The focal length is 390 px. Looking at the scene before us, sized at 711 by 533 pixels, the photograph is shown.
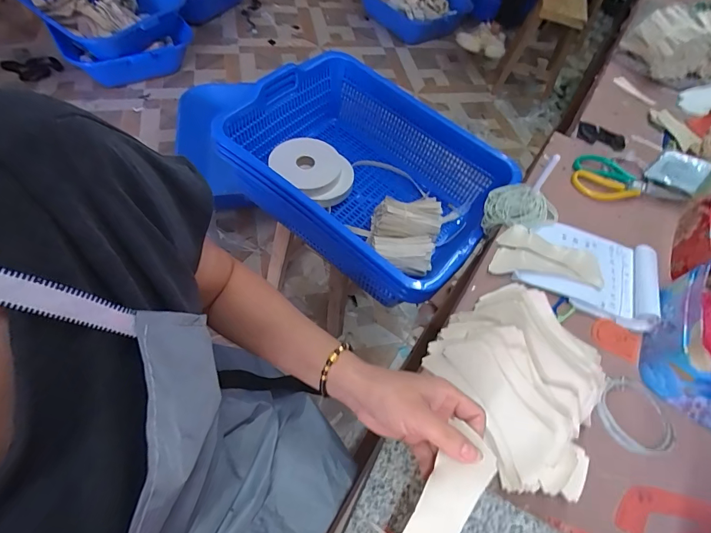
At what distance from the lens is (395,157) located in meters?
0.958

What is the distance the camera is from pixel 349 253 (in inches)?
27.99

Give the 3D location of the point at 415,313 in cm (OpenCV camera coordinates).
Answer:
(19.6, 15.4, 127.9)

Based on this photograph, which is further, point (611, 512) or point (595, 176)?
point (595, 176)

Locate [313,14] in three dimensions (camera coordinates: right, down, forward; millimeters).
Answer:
(-245, -1469, 2291)

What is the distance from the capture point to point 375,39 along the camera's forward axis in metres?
2.130

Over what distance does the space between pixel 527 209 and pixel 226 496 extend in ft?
1.888

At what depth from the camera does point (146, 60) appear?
162.5cm

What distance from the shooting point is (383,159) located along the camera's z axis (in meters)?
0.962

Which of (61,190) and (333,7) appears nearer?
(61,190)

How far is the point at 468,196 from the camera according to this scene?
0.913m

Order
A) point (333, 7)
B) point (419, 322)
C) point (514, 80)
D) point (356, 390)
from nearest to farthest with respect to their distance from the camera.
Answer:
point (356, 390) < point (419, 322) < point (514, 80) < point (333, 7)

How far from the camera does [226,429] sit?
45.4 cm

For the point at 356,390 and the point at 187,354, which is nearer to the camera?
the point at 187,354

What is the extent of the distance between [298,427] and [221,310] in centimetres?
22.9

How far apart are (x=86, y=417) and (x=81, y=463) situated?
0.027 meters

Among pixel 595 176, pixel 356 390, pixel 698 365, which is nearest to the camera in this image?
pixel 356 390

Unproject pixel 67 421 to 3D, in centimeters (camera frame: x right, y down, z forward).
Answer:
(-15.5, 8.3, 21.1)

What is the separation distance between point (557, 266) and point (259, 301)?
0.438m

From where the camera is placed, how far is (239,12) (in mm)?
2099

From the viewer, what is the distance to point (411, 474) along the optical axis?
40.5 centimetres

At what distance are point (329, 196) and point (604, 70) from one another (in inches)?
28.98

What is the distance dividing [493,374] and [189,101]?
1658mm
